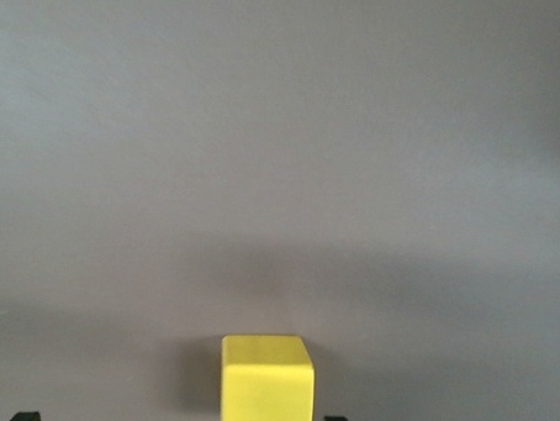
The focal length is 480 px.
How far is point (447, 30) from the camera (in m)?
0.270
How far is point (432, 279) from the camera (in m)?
0.296
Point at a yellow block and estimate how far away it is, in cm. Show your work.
Position in the image: (267, 390)
Opposite edges: (220, 392), (315, 392)
Apparent size = 315 - 220 = 95 px
Real size ≈ 5.1 cm
Distance = focal length · real size / apparent size = 480 · 5.1 / 95 = 25.8 cm
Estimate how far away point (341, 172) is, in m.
0.285
